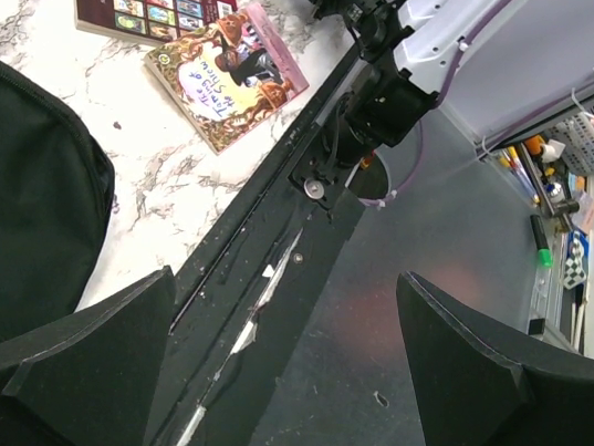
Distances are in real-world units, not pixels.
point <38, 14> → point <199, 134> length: 193 mm
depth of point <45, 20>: 436 mm
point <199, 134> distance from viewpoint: 494 mm
